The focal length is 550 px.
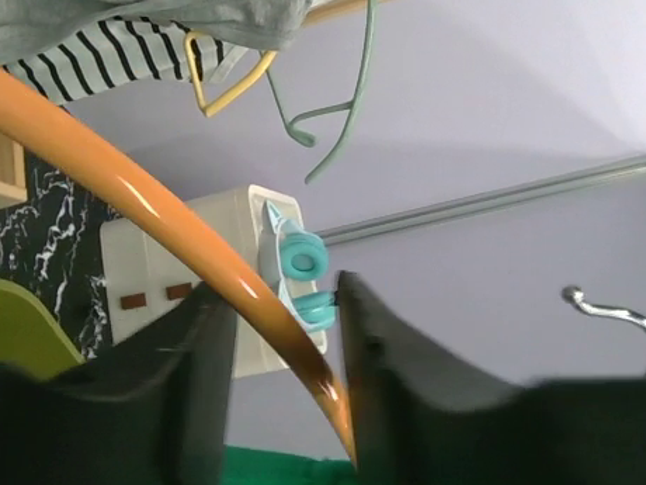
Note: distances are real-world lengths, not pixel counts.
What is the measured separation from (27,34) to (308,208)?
772mm

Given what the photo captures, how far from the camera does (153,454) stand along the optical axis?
73 millimetres

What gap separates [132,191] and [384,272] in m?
1.04

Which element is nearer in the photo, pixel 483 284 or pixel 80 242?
pixel 80 242

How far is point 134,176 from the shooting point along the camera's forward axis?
0.09m

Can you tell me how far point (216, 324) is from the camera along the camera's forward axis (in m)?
0.12

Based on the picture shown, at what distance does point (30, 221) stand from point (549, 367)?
2.764 ft

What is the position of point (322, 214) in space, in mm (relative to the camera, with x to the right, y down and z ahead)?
(-3, -59, 1129)

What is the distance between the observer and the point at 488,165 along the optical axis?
105.1cm

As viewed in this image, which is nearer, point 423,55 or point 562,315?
point 423,55

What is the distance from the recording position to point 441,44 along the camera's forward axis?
0.80 meters

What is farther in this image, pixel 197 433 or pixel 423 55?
pixel 423 55

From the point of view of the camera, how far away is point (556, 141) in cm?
101.2

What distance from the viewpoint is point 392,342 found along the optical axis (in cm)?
9.8

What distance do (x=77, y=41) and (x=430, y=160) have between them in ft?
2.41

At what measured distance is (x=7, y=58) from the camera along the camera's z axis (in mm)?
360

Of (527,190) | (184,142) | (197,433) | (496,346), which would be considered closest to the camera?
(197,433)

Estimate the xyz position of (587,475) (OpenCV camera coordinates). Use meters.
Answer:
(0.020, 0.017, 0.042)

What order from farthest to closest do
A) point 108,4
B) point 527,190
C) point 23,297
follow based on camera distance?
point 527,190, point 23,297, point 108,4

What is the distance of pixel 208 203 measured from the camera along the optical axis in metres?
0.81

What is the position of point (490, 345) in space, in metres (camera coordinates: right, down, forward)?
(0.297, 0.181, 0.996)

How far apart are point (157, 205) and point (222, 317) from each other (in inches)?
1.52

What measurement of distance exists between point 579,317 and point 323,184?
51.3cm
